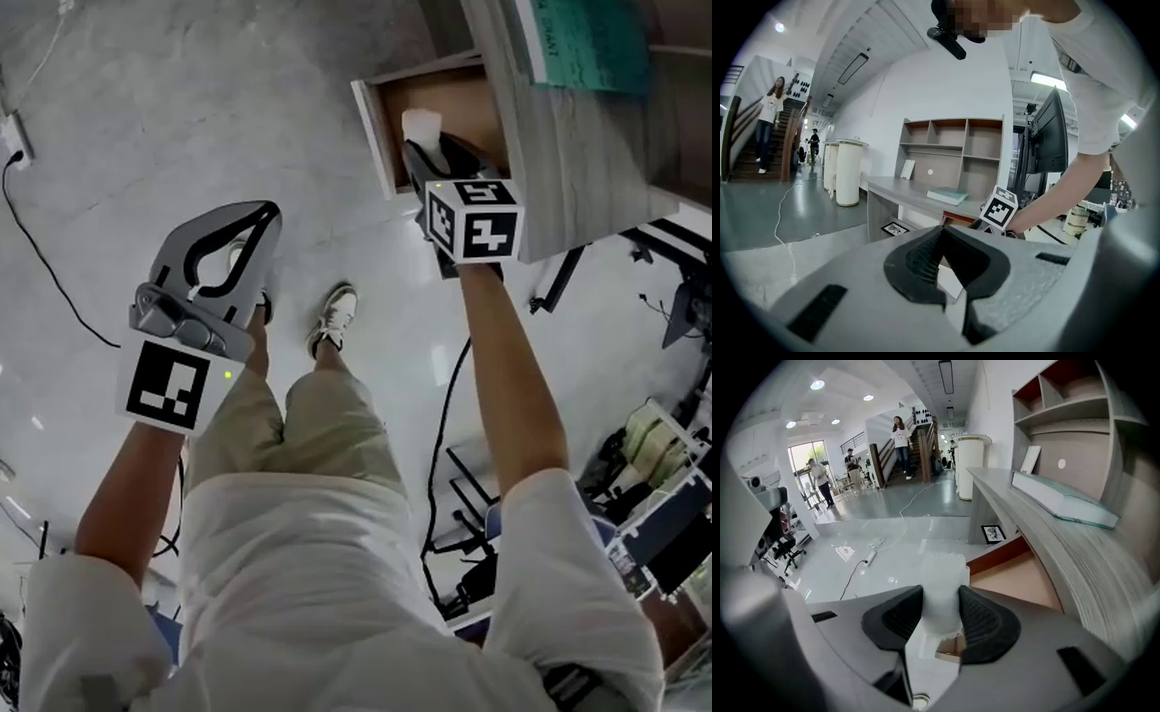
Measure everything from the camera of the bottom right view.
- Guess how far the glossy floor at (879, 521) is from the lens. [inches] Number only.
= 45
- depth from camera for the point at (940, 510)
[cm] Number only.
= 111
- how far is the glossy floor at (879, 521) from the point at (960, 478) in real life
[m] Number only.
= 1.14
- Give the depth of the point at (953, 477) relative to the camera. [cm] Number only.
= 280
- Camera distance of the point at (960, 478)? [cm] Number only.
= 121
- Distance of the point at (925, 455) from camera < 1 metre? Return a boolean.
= false
